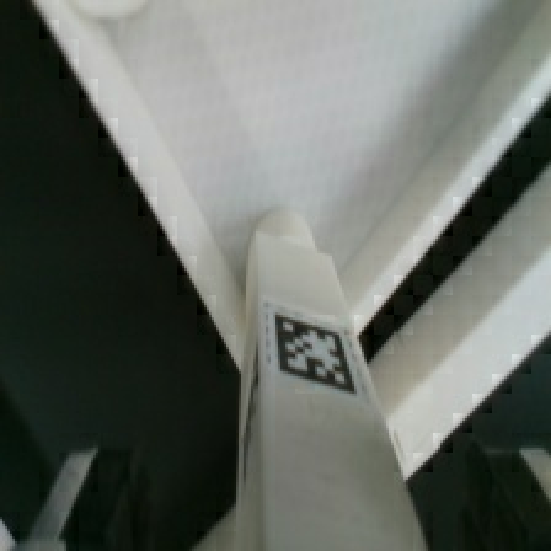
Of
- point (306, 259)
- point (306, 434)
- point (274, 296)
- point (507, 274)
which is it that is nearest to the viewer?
point (306, 434)

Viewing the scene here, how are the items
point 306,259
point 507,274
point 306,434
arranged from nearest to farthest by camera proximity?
point 306,434
point 306,259
point 507,274

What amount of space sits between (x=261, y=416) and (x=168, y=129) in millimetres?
108

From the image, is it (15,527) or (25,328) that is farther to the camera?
(15,527)

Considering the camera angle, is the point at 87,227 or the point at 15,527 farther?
the point at 15,527

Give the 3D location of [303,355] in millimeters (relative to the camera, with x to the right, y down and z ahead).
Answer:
(6, 12, 100)

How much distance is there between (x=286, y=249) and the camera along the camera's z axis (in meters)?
0.147

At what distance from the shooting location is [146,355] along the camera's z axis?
0.624 ft

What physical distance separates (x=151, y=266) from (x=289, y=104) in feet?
0.250

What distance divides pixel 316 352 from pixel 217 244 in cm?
8.6

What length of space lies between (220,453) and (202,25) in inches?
4.69

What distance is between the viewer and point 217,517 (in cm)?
21.2

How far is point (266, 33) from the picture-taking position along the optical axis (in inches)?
6.39

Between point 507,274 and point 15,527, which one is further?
point 15,527

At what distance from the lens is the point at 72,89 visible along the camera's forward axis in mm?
164

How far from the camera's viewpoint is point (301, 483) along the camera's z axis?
72mm

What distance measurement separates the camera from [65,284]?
7.11 inches

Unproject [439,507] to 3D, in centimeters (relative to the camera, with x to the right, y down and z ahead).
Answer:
(9.0, 7.5, 22.0)

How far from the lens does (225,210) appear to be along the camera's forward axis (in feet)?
0.575

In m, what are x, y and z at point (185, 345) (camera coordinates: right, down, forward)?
(-0.046, 0.021, 0.191)

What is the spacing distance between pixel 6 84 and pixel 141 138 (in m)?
0.065

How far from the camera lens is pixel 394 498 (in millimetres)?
74

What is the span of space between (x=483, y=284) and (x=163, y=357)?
0.152m
